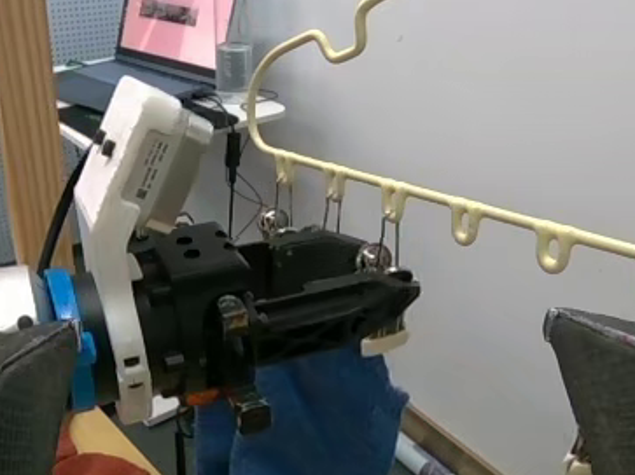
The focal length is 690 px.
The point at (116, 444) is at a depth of 45.2 cm.
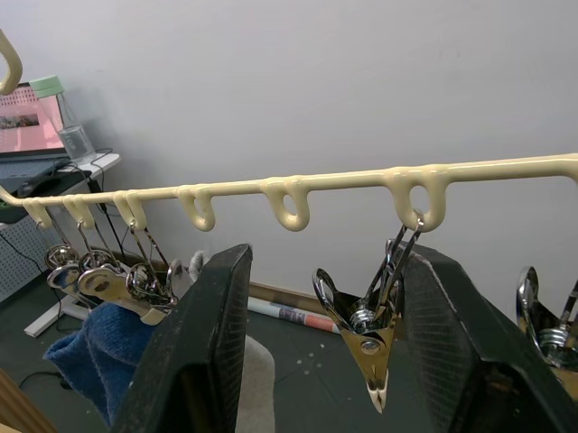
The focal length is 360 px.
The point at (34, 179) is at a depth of 90.5 cm.
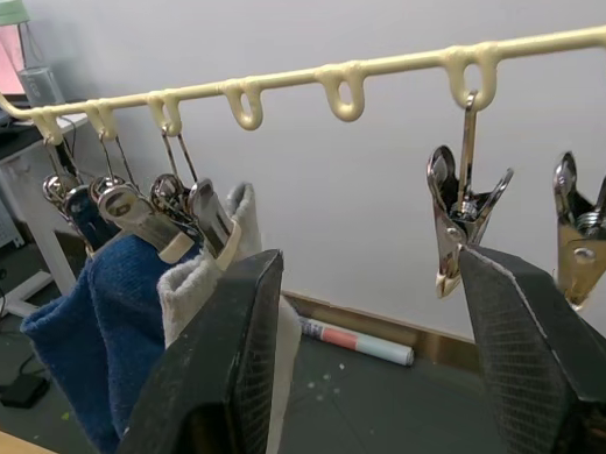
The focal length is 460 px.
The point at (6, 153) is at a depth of 90.7 cm.
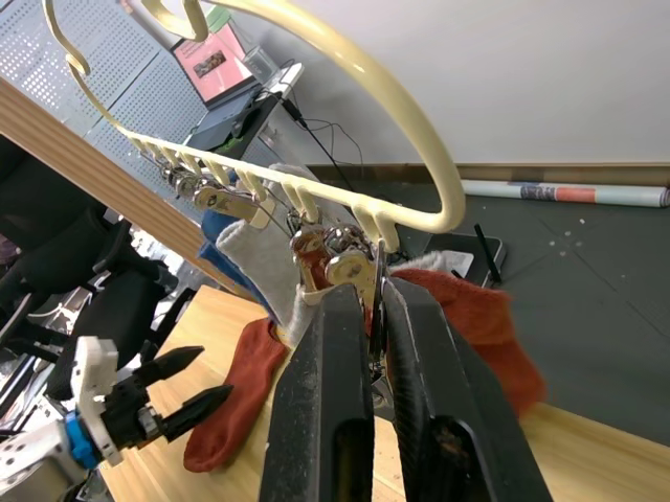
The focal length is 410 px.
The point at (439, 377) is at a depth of 6.5 cm.
